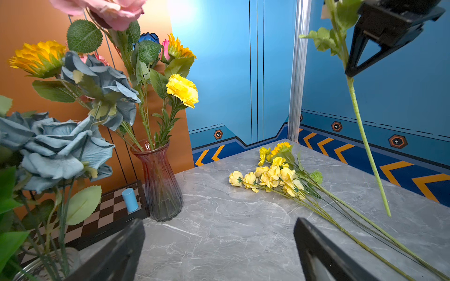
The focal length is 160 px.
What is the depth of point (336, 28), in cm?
25.9
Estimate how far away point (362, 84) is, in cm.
58.3
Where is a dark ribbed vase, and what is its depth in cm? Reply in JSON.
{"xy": [161, 188], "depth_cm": 42.7}
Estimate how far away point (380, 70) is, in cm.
52.9
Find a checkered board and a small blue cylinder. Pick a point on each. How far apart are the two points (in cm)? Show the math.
Checkered board: at (110, 218), depth ≈ 44.0 cm
Small blue cylinder: at (129, 195), depth ≈ 43.9 cm
Difference in the image plane ≈ 8.0 cm
Depth difference = 44.0 - 43.9 = 0.1 cm
Distance = sqrt(difference in the image plane^2 + depth difference^2) = sqrt(8.0^2 + 0.1^2) = 8.0 cm
